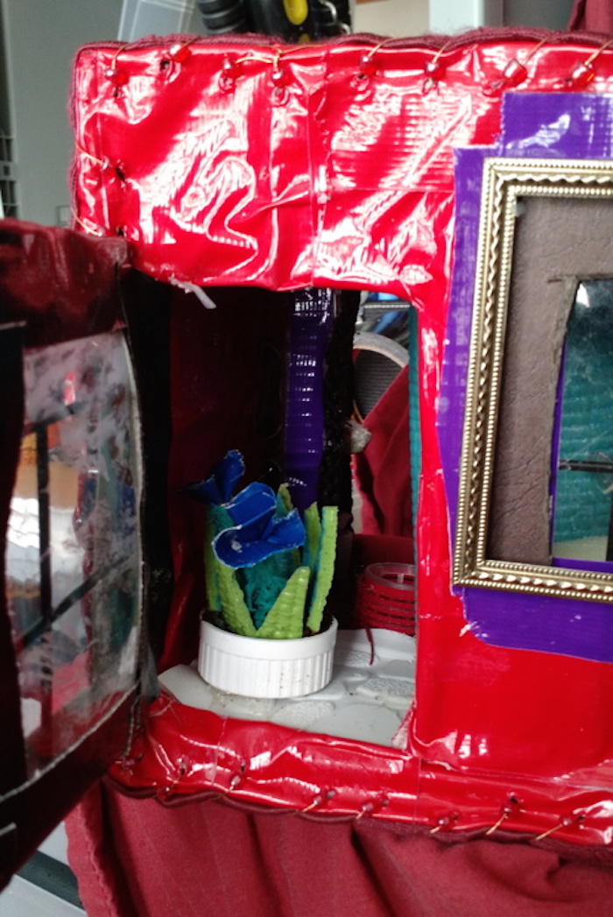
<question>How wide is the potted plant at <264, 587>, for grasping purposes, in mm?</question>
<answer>About 27 mm</answer>
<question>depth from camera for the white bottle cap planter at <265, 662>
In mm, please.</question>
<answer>About 267 mm</answer>
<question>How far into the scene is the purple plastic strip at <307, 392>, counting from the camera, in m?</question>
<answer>About 0.311 m</answer>
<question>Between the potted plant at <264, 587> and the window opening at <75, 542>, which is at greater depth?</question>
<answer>The potted plant</answer>
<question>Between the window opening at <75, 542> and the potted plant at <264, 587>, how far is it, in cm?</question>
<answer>About 6.0 cm</answer>
